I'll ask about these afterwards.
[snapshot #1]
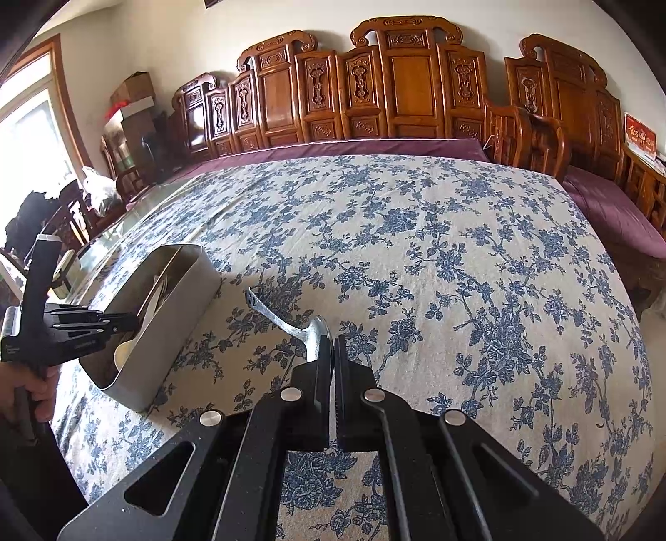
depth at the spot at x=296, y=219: 386 mm
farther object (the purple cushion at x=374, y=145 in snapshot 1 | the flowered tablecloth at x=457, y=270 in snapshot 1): the purple cushion
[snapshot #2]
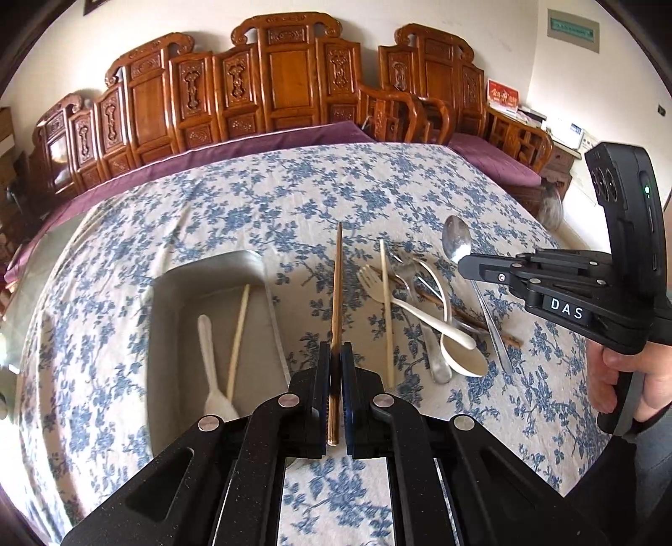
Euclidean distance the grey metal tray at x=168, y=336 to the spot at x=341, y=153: 529 mm
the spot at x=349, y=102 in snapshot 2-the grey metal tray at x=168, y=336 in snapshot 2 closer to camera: the grey metal tray at x=168, y=336 in snapshot 2
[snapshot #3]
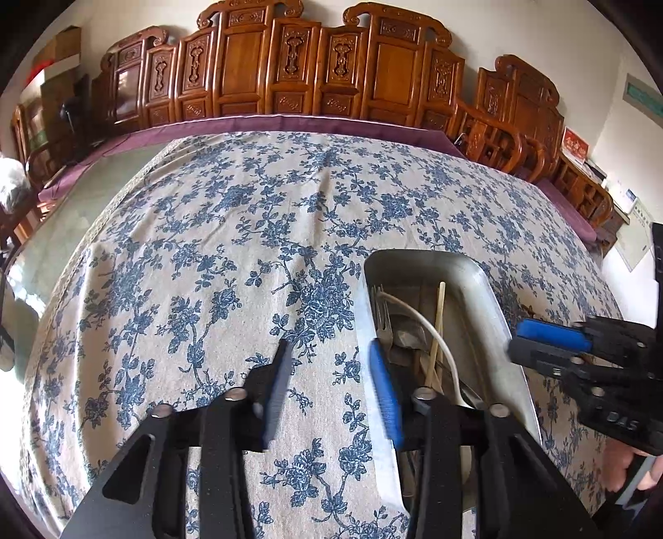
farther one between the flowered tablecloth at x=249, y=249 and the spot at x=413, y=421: the flowered tablecloth at x=249, y=249
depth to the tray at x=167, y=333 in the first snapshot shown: 221 mm
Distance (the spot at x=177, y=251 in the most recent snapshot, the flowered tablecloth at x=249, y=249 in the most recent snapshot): 90 mm
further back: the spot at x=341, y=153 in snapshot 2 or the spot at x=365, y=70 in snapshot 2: the spot at x=365, y=70 in snapshot 2
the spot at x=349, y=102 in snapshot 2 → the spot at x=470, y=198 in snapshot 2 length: 940 mm
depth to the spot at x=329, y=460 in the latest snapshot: 153 mm
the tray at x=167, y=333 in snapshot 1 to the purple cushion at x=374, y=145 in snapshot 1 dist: 1003 mm
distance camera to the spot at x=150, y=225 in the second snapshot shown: 379 mm
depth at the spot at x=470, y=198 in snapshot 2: 448 mm
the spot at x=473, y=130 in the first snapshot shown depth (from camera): 856 mm
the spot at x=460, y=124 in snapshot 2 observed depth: 1157 mm
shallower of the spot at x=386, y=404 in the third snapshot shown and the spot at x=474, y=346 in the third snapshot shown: the spot at x=386, y=404 in the third snapshot shown
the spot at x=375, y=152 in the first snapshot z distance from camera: 879 mm
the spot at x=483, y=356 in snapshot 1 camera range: 181 mm
